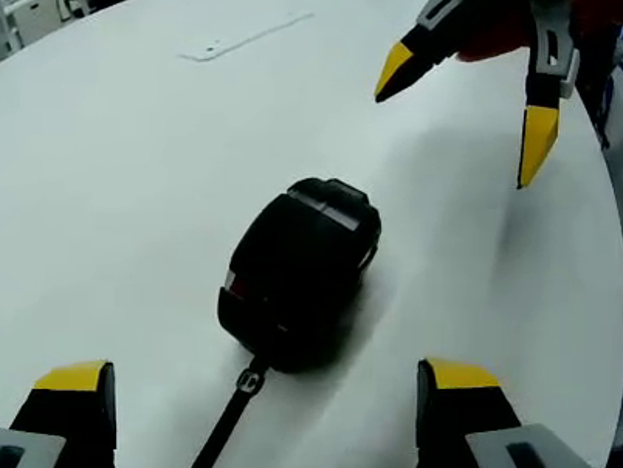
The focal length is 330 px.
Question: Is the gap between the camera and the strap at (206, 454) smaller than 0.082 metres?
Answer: No.

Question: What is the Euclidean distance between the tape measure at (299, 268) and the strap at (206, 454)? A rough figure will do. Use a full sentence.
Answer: Taking depth into account, the tape measure at (299, 268) and the strap at (206, 454) are 0.11 metres apart.

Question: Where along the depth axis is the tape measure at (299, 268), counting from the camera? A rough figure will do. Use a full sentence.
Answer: The camera sees the tape measure at (299, 268) at a depth of 0.12 metres.

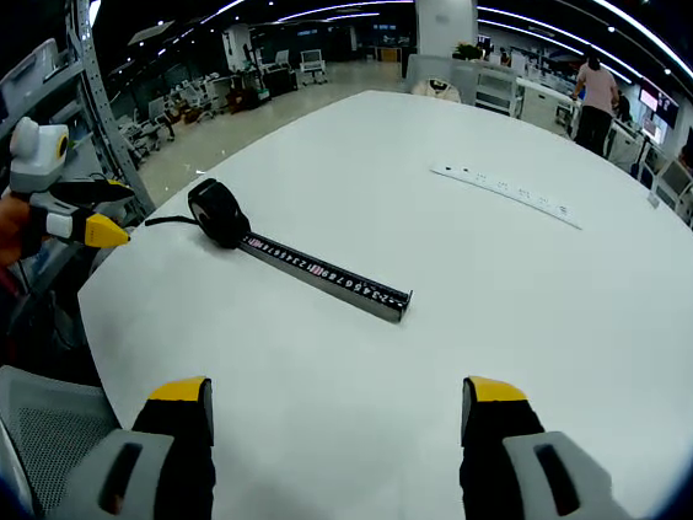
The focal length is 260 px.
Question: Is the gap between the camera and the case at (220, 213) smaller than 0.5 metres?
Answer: Yes.

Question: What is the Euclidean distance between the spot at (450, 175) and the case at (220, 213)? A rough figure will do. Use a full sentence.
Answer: Taking depth into account, the spot at (450, 175) and the case at (220, 213) are 0.37 metres apart.

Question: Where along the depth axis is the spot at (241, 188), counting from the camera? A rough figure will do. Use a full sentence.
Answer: The camera sees the spot at (241, 188) at a depth of 0.43 metres.

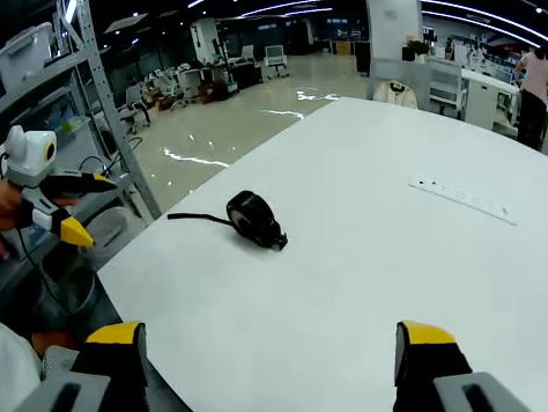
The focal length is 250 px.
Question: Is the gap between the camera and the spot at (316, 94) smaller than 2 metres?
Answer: No.

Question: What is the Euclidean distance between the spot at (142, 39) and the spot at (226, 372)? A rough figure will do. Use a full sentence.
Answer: Taking depth into account, the spot at (142, 39) and the spot at (226, 372) are 7.04 metres apart.

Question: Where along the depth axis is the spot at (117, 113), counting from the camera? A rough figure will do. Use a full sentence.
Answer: The camera sees the spot at (117, 113) at a depth of 0.72 metres.

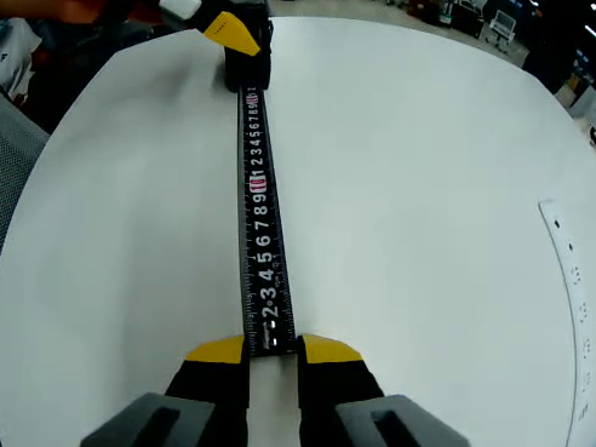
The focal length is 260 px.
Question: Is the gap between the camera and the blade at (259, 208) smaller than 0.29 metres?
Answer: Yes.

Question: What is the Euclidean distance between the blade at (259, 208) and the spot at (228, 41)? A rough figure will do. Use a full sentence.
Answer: Taking depth into account, the blade at (259, 208) and the spot at (228, 41) are 0.14 metres apart.

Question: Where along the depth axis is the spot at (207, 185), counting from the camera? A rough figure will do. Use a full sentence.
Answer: The camera sees the spot at (207, 185) at a depth of 0.17 metres.

